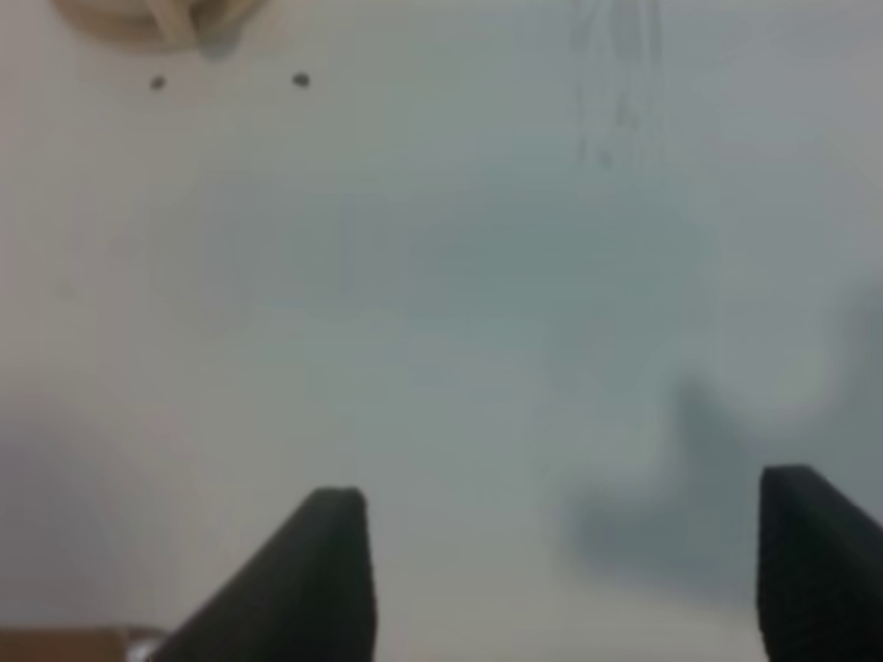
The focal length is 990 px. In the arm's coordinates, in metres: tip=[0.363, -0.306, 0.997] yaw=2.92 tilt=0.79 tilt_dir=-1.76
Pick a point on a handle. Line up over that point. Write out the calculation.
Handle: at (172, 17)
Where the gripper would land: (524, 633)
Gap right in the image ~ -0.146 m
Gap up in the image ~ 0.248 m
Image right, in the arm's axes = (cos(yaw), sin(yaw)) = (cos(2.92), sin(2.92)) = (-0.976, 0.220)
Image up, in the arm's axes = (-sin(yaw), cos(yaw)) = (-0.220, -0.976)
Move = gap right * image right + gap up * image up = -0.146 * (-0.976, 0.220) + 0.248 * (-0.220, -0.976) = (0.088, -0.274) m
Goal = tip + move = (0.363, -0.306) + (0.088, -0.274) = (0.451, -0.580) m
Length of the move = sqrt(0.088**2 + (-0.274)**2) = 0.288 m
Lined up before moving (within 0.02 m)? 0.288 >= 0.02, so no
